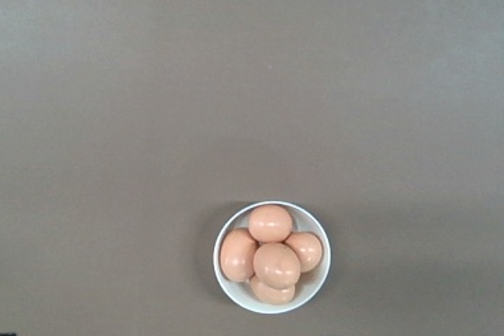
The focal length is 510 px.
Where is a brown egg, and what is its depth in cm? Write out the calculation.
Location: (304, 245)
Edges: (297, 232), (316, 265)
Span in pixels = sqrt((316 - 297)**2 + (265 - 232)**2) = 38 px
Actual span ~ 3.8 cm
Depth = focal length * actual span / span in pixels = 510 * 3.8 / 38 = 51.0 cm
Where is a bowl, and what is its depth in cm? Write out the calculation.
Location: (311, 282)
Edges: (213, 257), (330, 257)
Span in pixels = 330 - 213 = 117 px
Actual span ~ 12.1 cm
Depth = focal length * actual span / span in pixels = 510 * 12.1 / 117 = 52.7 cm
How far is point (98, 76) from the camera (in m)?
0.54
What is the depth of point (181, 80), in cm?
53.8
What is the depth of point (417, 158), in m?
0.55
